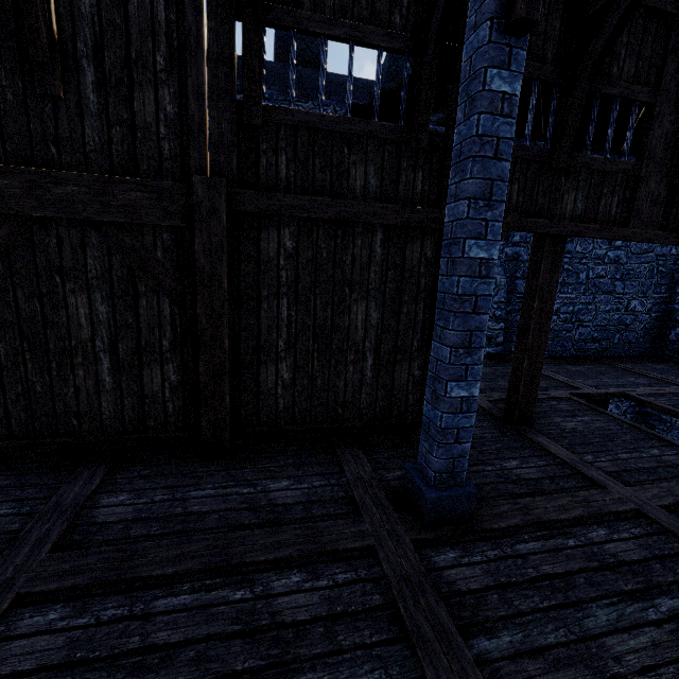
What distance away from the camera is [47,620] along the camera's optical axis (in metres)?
2.26

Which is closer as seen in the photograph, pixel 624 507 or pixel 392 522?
pixel 392 522

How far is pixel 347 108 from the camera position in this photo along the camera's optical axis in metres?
3.86

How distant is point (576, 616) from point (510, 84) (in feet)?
13.1

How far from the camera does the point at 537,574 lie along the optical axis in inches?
111

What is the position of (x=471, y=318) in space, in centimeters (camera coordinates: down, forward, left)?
(-18, 293, -114)

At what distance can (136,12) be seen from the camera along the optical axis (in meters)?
3.25

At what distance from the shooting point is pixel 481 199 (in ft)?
8.89

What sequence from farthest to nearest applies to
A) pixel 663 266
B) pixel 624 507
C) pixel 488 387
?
pixel 663 266, pixel 488 387, pixel 624 507

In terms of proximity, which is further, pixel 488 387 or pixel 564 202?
pixel 488 387

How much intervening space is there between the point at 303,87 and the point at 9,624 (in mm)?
10523

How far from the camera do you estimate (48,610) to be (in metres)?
2.32

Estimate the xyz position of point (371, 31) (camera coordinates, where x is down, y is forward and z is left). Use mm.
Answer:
(-3376, 3719, -354)

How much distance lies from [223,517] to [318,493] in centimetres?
98

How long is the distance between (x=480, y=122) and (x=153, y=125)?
10.4ft

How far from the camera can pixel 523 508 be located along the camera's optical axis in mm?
3557

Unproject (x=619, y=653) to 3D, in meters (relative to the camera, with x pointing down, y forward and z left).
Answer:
(2.08, 2.26, -1.86)

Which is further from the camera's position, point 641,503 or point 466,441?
point 641,503

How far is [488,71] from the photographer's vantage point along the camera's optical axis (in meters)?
2.52

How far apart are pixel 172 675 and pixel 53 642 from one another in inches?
32.6

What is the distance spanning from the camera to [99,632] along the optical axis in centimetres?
221

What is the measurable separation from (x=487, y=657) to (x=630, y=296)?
12.3 metres

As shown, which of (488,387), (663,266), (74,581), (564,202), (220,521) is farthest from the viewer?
(663,266)
